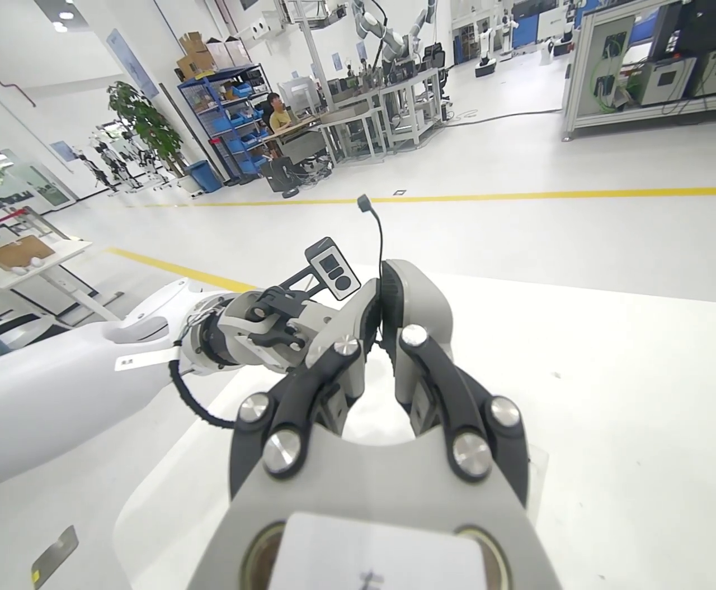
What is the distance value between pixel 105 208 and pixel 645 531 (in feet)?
25.689

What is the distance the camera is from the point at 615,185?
5.890 feet

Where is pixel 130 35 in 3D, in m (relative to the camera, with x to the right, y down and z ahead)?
(-3.604, -3.481, 3.558)

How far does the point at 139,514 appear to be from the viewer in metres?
0.347

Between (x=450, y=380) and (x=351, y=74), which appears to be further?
(x=351, y=74)

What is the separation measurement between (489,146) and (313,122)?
260.0cm

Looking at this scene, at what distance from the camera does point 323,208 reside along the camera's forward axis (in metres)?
2.944

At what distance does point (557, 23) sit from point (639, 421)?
7198 mm

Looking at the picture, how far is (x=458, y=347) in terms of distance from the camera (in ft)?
1.361

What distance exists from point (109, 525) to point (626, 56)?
4580mm

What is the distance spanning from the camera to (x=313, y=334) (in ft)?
0.534

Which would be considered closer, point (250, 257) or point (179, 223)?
point (250, 257)

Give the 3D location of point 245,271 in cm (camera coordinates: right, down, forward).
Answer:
(-121.9, -3.8, 226.5)

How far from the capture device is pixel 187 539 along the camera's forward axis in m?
0.308

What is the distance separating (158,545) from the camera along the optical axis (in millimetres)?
312

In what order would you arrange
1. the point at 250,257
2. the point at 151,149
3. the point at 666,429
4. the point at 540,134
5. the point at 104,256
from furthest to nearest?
1. the point at 151,149
2. the point at 104,256
3. the point at 540,134
4. the point at 250,257
5. the point at 666,429

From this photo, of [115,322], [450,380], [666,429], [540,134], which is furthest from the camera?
[540,134]

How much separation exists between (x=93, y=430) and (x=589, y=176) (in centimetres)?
275.2

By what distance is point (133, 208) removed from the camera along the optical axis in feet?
16.815

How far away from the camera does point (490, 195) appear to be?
2163 millimetres

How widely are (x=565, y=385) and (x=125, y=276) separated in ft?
13.358

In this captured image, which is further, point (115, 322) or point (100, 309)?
point (100, 309)

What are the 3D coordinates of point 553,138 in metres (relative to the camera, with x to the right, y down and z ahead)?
(1.851, -1.460, 2.646)
